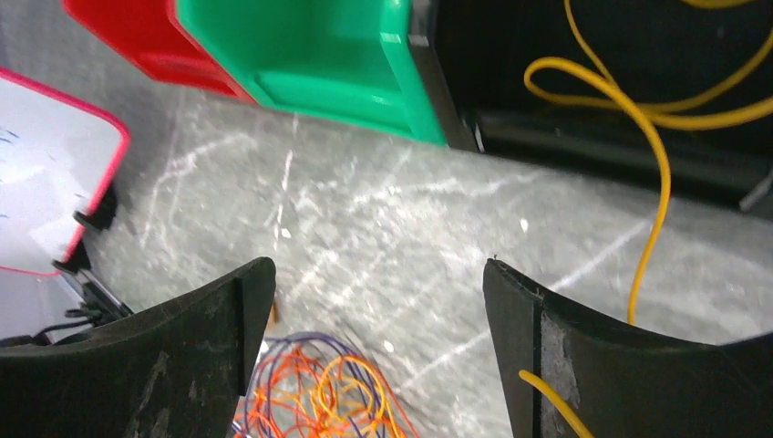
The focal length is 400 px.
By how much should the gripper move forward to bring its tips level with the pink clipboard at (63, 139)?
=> About 169 mm.
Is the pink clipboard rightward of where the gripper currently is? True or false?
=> false
